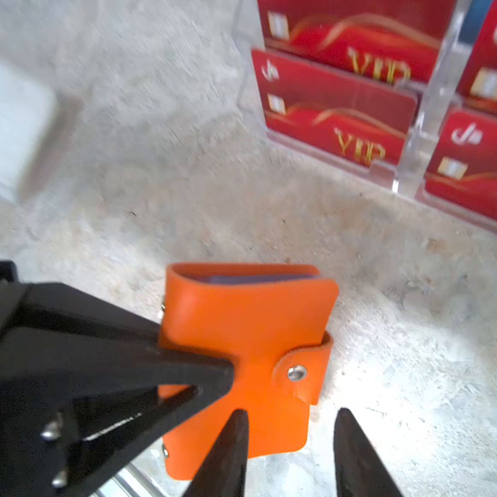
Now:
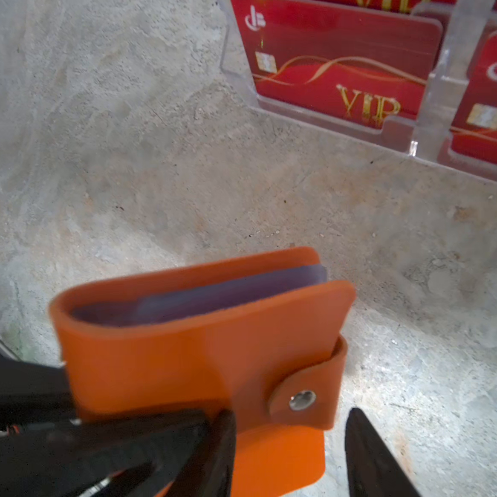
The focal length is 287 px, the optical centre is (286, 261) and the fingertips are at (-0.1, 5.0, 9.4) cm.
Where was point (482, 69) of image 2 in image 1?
[448, 133]
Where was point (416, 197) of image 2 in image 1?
[397, 227]
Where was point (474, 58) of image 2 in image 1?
[442, 124]
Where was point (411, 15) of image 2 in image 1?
[395, 87]
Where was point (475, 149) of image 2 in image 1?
[444, 192]
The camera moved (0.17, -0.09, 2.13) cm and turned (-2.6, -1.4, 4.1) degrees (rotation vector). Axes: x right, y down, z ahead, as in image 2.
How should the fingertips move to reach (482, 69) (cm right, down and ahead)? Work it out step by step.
Match in image 1: (448, 133)
Lens distortion: small
Without the rotation = (448, 133) rotated by (2.6, 1.4, -4.1) degrees = (451, 103)
Shift in y = 103 - 69 = 34 px
Pixels from centre = 103 - 261 = -158 px
Depth = (focal length * move down - pixels from centre * move ahead) / shift = (287 * (-0.09) - (-158) * 2.13) / 34 = (-25.83 - (-336.54)) / 34 = 310.71 / 34 = 9.1 cm
Right of the camera: about 6.3 cm
Down from the camera: about -5.8 cm
Offset = (right, down, depth) - fingertips = (6.3, -5.8, 9.1) - (-0.1, 5.0, 9.4) = (6.4, -10.8, -0.3) cm
Would the fingertips close on that exact spot? no
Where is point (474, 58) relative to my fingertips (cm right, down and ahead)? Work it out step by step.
Match in image 1: (442, 124)
Lens distortion: small
Without the rotation = (442, 124) rotated by (2.6, 1.4, -4.1) degrees = (444, 94)
Shift in y = 94 - 58 = 36 px
Pixels from centre = 94 - 261 = -167 px
Depth = (focal length * move down - pixels from centre * move ahead) / shift = (287 * (-0.09) - (-167) * 2.13) / 36 = (-25.83 - (-355.71)) / 36 = 329.88 / 36 = 9.2 cm
Right of the camera: about 6.0 cm
Down from the camera: about -6.1 cm
Offset = (right, down, depth) - fingertips = (6.0, -6.1, 9.2) - (-0.1, 5.0, 9.4) = (6.1, -11.1, -0.2) cm
Would the fingertips close on that exact spot? no
